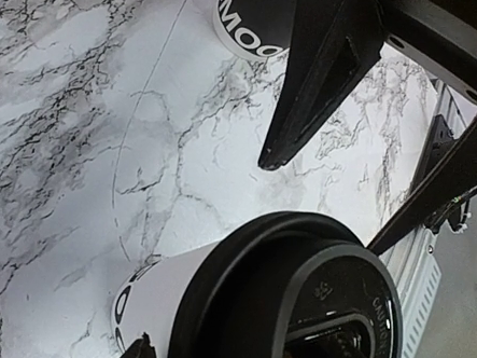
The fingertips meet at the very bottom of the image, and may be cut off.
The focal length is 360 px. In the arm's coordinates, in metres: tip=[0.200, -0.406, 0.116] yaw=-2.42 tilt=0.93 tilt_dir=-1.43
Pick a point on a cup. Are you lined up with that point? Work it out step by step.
Cup: at (238, 313)
Spot straight below the gripper: (240, 356)
Gap right in the picture ≈ -0.009 m
Gap up in the picture ≈ 0.014 m
Picture right, in the arm's axes = (cos(yaw), sin(yaw)) = (cos(-2.42), sin(-2.42)) = (-0.751, -0.661)
Picture up, in the arm's axes = (-sin(yaw), cos(yaw)) = (0.661, -0.751)
Move = gap right * picture right + gap up * picture up = -0.009 * (-0.751, -0.661) + 0.014 * (0.661, -0.751) = (0.016, -0.005) m
Goal = tip + move = (0.200, -0.406) + (0.016, -0.005) = (0.216, -0.411) m
Distance to move = sqrt(0.016^2 + (-0.005)^2) = 0.017 m
Lined up (within 0.02 m)? 0.017 < 0.02, so yes
